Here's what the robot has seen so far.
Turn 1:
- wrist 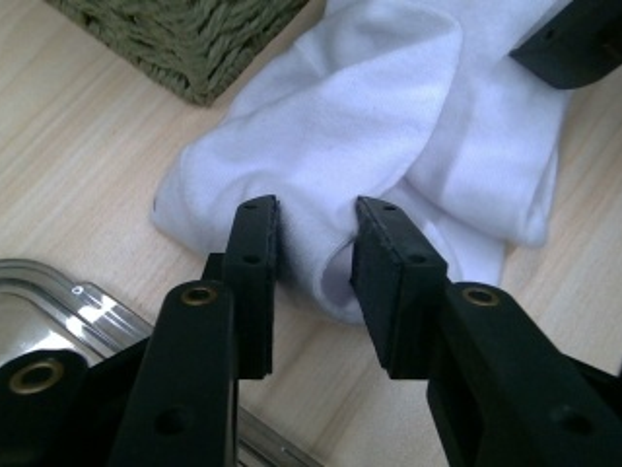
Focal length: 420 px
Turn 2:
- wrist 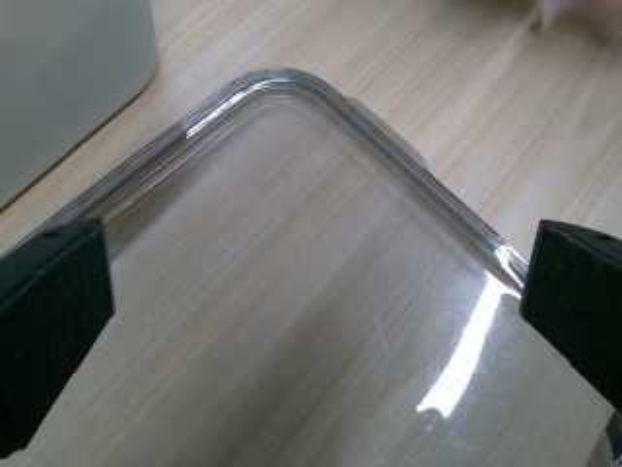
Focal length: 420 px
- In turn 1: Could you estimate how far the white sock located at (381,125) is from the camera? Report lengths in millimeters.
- 107 mm
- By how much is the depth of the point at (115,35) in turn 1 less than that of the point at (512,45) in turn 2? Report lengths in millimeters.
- 52 mm
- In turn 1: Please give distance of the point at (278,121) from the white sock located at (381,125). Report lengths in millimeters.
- 27 mm
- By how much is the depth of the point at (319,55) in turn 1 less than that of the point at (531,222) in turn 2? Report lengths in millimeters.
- 46 mm
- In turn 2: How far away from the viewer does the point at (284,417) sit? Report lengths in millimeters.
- 138 mm
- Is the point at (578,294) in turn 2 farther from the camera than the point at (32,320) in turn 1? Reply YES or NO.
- NO
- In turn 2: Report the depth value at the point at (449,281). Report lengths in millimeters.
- 161 mm
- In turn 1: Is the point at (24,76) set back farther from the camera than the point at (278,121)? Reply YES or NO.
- YES
